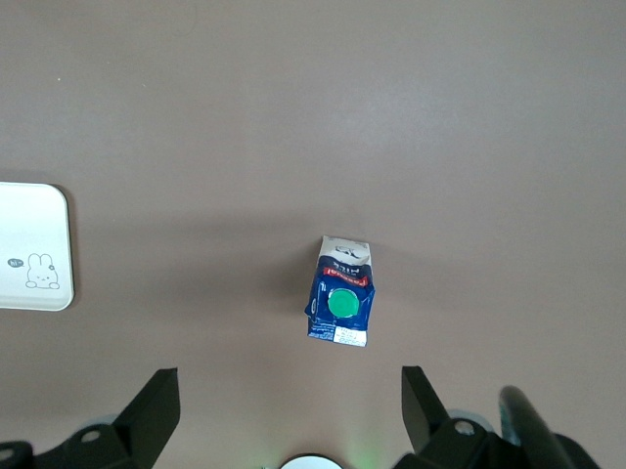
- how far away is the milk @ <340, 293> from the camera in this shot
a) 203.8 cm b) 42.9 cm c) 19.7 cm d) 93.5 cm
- b)
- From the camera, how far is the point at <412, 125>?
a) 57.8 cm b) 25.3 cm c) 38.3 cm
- a)
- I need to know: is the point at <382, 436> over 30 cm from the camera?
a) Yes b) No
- a)
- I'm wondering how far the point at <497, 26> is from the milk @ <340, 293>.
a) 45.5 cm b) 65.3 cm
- a)
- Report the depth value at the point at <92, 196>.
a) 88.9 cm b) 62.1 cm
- b)
